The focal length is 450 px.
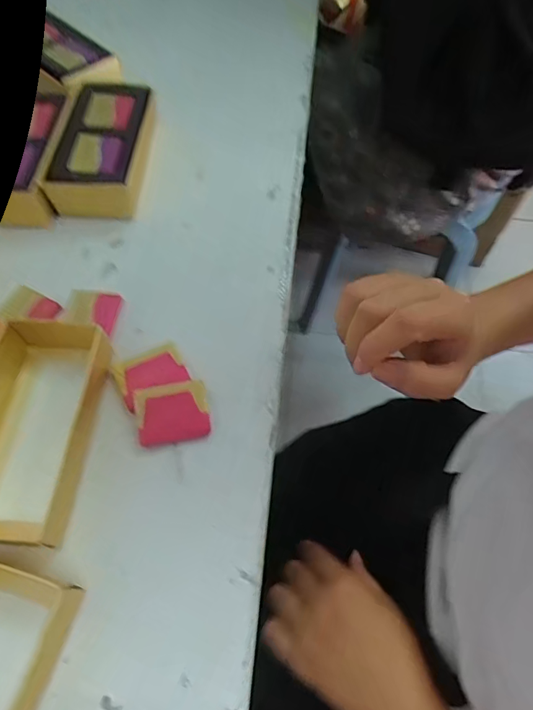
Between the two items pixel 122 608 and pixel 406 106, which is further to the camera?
pixel 406 106

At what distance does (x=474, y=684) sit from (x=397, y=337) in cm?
20.6

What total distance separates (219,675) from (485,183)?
2.163 ft

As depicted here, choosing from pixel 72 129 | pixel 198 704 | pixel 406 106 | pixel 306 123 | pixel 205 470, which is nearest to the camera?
pixel 198 704

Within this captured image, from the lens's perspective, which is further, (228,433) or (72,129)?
(72,129)

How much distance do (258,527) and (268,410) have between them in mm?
65

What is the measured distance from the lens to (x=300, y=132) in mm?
387

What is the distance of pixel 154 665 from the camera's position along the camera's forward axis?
0.207 metres

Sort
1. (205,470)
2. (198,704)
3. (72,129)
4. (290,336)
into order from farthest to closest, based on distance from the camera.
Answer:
(290,336) → (72,129) → (205,470) → (198,704)

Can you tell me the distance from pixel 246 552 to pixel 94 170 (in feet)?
0.876

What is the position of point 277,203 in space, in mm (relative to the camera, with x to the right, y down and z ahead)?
(9, -116, 347)

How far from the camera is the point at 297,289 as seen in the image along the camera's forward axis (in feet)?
3.674

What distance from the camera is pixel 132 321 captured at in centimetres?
29.5

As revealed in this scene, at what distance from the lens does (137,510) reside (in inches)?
9.43

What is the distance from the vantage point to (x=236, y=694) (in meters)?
0.202

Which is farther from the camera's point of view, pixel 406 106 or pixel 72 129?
pixel 406 106

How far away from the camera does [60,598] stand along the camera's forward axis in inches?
8.62

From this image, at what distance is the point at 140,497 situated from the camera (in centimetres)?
24.3

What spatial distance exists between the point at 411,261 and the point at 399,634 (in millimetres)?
1077

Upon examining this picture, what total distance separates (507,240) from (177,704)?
1.279 meters

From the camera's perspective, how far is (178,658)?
20.8cm

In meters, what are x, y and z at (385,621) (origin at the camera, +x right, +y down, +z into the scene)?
(0.076, 0.171, 0.292)

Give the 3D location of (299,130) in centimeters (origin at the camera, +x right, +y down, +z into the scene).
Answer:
(2.8, -19.2, 38.9)
